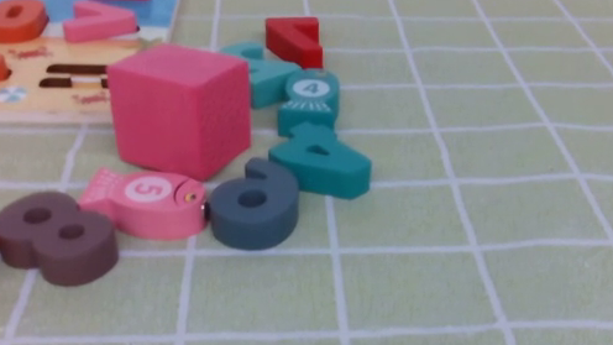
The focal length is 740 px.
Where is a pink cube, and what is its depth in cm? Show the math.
Pixel: (179, 99)
Opposite edges: (111, 112), (250, 112)
Size in the image = 250 - 111 = 139 px
Real size ≈ 5.2 cm
Depth = focal length × real size / size in the image = 740 × 5.2 / 139 = 27.7 cm
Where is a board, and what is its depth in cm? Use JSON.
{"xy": [36, 94], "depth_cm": 32.4}
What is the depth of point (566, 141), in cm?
32.8
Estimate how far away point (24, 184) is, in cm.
28.1
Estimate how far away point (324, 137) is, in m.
0.297
